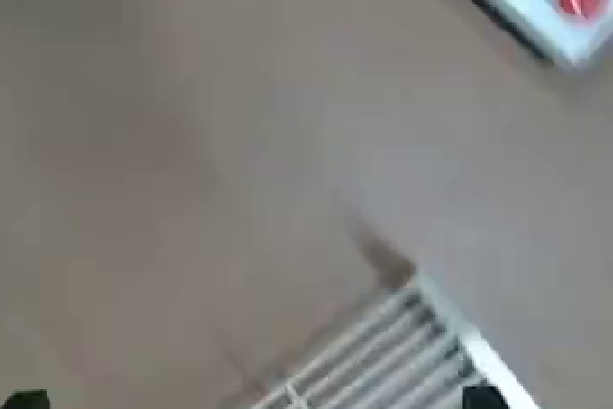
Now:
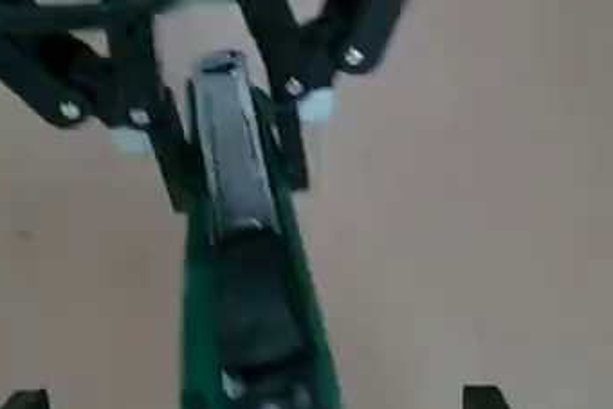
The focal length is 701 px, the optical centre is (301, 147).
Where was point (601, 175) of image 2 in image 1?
out of view
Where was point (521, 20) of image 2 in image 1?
out of view
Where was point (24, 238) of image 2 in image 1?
out of view
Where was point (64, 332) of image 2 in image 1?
out of view
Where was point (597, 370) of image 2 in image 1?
out of view
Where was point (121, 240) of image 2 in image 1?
out of view
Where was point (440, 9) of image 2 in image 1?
out of view
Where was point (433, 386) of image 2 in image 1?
out of view
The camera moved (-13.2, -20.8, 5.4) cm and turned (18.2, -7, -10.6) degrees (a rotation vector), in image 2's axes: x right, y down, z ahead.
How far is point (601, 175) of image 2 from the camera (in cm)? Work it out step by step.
Same point in image 1: out of view, so can't triangulate
Estimated depth ≈ 62.2 cm
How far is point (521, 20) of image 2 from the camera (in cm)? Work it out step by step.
Same point in image 1: out of view, so can't triangulate
Estimated depth ≈ 66.6 cm
